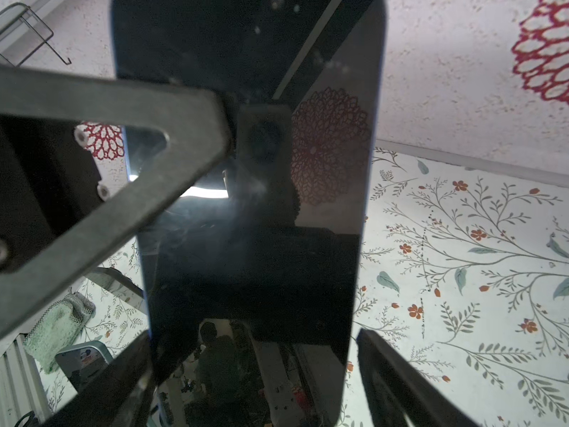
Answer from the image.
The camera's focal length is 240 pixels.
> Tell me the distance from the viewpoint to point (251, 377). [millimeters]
89 mm
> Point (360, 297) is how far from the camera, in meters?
0.365 m
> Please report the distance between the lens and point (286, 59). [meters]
0.063 m
